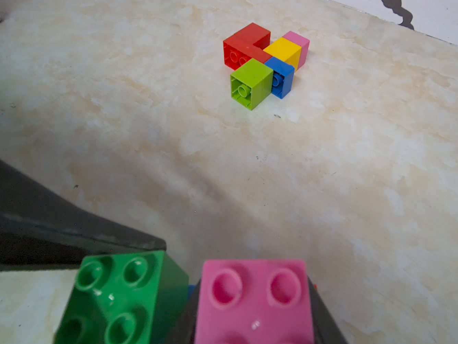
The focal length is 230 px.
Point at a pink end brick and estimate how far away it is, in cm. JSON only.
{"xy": [255, 324], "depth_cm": 6.2}
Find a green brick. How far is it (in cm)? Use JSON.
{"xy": [129, 294], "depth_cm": 7.9}
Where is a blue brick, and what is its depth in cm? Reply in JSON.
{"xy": [285, 71], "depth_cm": 26.0}
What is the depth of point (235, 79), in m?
0.26
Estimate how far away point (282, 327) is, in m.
0.06
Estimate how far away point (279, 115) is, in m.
0.27
